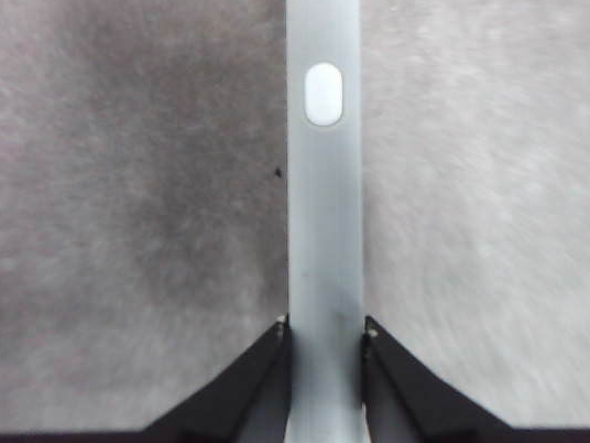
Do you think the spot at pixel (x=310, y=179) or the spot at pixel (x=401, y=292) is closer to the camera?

The spot at pixel (x=310, y=179)

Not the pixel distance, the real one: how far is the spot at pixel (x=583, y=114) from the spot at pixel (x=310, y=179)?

Approx. 18.4 centimeters

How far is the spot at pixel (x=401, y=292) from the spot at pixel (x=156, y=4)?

Approx. 15.6 centimeters

